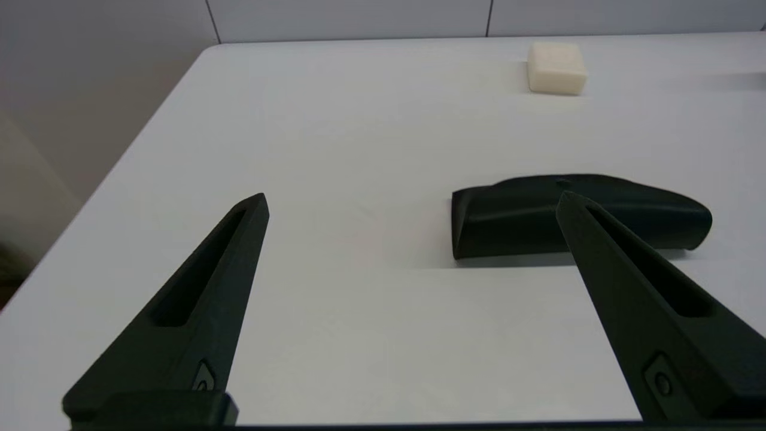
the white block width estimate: 0.065 meters
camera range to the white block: 0.443 meters
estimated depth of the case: 0.273 meters
